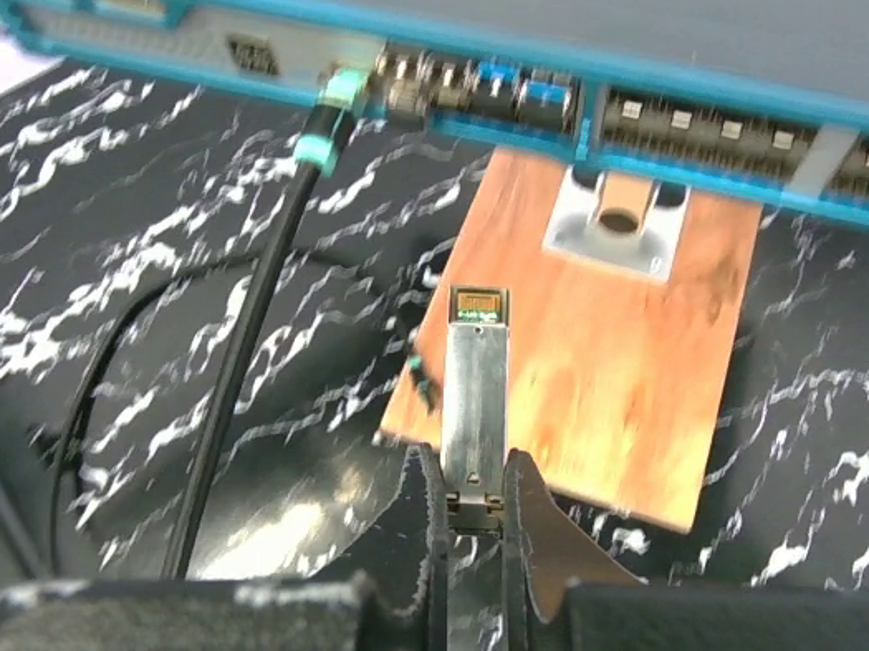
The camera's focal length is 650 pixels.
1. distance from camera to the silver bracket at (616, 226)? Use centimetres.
45.0 cm
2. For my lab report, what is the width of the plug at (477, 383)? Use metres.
0.013 m
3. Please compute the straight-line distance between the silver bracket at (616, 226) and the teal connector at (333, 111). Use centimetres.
29.0 cm
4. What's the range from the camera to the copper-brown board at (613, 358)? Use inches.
18.5 in
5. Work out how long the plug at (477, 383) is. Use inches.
2.0 in
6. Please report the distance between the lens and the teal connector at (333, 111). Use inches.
7.7 in
